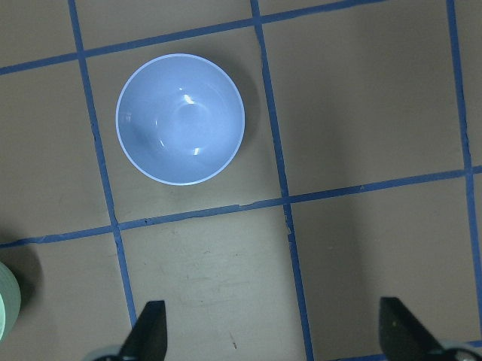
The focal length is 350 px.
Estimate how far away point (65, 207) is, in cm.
49.1
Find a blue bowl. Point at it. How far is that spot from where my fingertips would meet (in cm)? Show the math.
Where the fingertips would meet: at (270, 307), depth: about 16.0 cm
Blue bowl: at (179, 113), depth: about 45.7 cm
Forward = object depth - fingertip depth = 45.7 - 16.0 = 29.7 cm
Right of the fingertips: about -9.5 cm
Down from the fingertips: about -14.8 cm
Distance = sqrt(forward^2 + right^2 + down^2) = sqrt(29.7^2 + (-9.5)^2 + (-14.8)^2) = 34.5 cm
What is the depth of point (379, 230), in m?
0.471
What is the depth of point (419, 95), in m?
0.452
